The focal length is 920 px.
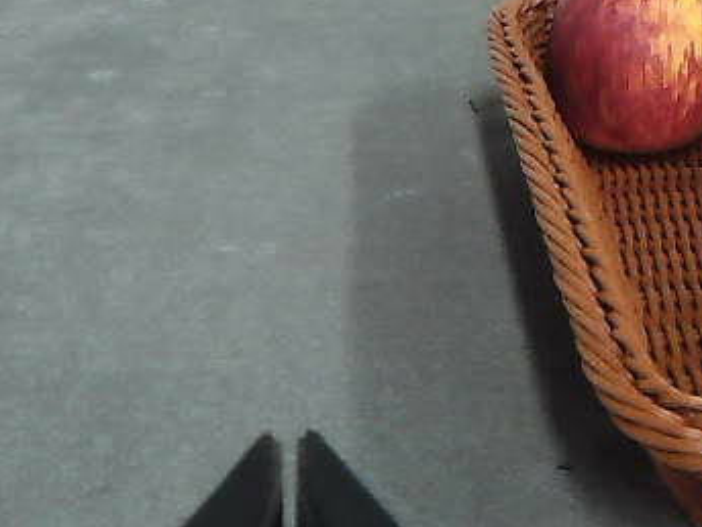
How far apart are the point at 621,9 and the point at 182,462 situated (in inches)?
9.38

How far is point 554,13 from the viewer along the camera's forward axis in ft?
1.312

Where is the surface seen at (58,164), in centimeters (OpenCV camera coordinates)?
(-14.2, -4.8, 44.1)

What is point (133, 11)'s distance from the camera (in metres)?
0.629

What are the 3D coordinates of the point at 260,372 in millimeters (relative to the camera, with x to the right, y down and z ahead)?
(-31, 37, 313)

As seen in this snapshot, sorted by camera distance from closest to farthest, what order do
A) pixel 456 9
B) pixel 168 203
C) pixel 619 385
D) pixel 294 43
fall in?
pixel 619 385 → pixel 168 203 → pixel 294 43 → pixel 456 9

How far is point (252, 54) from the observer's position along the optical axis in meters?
0.549

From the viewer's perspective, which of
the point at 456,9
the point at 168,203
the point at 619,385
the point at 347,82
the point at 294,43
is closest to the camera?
the point at 619,385

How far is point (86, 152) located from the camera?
450mm

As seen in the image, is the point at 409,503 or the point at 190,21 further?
the point at 190,21

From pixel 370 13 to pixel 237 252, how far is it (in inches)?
11.06

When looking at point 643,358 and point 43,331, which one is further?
point 43,331

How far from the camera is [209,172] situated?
0.428m

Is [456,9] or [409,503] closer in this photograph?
[409,503]

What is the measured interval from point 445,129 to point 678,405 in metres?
0.267

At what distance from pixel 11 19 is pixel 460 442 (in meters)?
0.492

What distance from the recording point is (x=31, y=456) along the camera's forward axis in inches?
11.16

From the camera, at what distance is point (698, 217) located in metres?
0.360

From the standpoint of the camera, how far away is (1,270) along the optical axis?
1.204 ft

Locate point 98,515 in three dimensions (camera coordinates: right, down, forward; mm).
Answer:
(-72, 72, 264)

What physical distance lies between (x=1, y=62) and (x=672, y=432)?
48.0cm

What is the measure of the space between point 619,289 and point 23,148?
1.053 feet

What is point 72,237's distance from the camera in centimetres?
38.6
